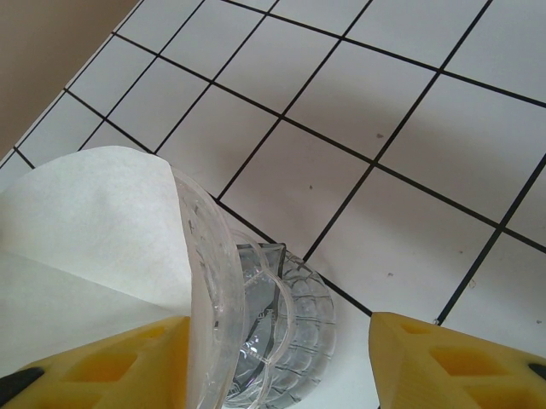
Between point 165,26 and point 426,290, the object deeper in the scene is point 165,26.
The estimated depth of point 364,210 from the camera is 26.3 centimetres.
The camera is separated from point 333,195 by 27.5 centimetres.
The camera sees point 392,356 at a depth of 7.6 centimetres.
The depth of point 107,101 exceeds that of point 273,163 by 10.4 centimetres.
The distance of point 426,290 from point 333,195 is about 9.8 centimetres.
